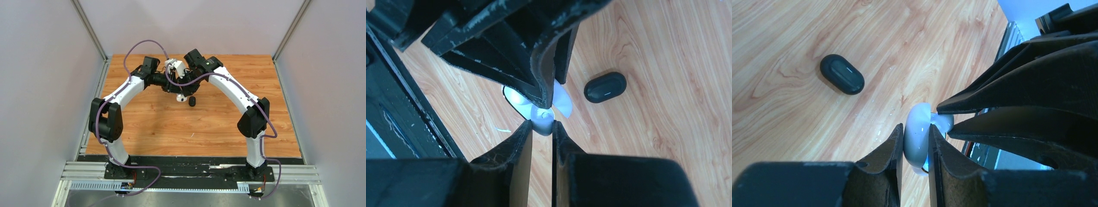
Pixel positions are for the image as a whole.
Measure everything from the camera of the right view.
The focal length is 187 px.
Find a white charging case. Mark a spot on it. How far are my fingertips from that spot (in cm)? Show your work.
Where the fingertips would meet: at (916, 127), depth ≈ 14.9 cm
White charging case: at (917, 115), depth ≈ 13.9 cm
Forward = object depth - fingertip depth = 13.9 - 14.9 = -1.0 cm
Right of the fingertips ≈ 0.1 cm
Down from the fingertips ≈ -1.0 cm
Straight-line distance = √(forward² + right² + down²) = √((-1.0)² + 0.1² + (-1.0)²) = 1.4 cm
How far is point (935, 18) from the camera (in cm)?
42.0
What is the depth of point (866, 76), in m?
0.307
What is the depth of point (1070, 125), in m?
0.083
